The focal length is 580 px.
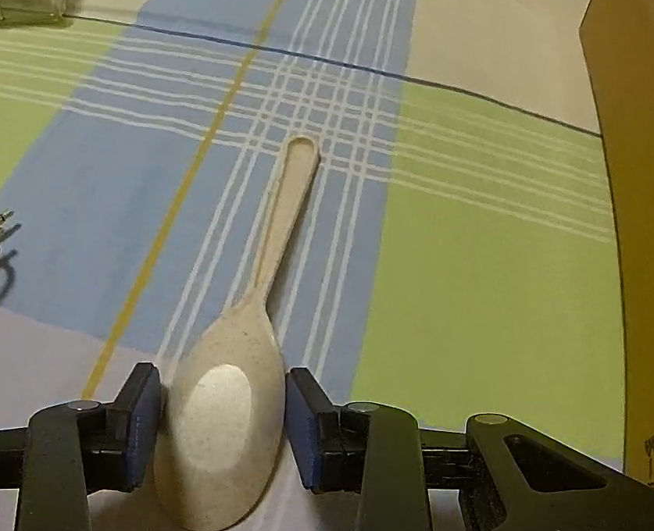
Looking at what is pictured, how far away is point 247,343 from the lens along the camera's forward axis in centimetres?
14.3

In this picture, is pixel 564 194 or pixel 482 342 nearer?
pixel 482 342

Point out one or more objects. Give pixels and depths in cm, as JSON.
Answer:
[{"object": "beige spoon", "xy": [230, 405], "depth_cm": 13.3}]

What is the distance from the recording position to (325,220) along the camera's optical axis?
0.708ft

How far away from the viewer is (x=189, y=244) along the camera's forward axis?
19.9cm

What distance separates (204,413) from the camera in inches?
5.17

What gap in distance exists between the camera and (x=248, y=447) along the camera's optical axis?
0.429 ft

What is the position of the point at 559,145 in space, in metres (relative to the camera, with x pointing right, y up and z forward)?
(0.115, 0.056, 0.266)

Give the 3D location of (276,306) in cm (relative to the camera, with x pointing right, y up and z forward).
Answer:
(-1.6, -1.3, 19.1)

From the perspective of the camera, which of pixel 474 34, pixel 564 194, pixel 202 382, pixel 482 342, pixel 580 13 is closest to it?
pixel 202 382

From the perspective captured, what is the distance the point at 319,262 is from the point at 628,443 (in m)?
0.127

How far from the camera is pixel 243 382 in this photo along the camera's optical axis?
136 mm

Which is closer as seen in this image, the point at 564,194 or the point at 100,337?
the point at 100,337

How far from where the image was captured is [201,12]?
0.287m

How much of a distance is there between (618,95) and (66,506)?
11.39 inches

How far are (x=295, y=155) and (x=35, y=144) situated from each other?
108 mm

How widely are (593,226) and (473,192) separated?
5.8 cm

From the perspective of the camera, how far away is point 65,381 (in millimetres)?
161
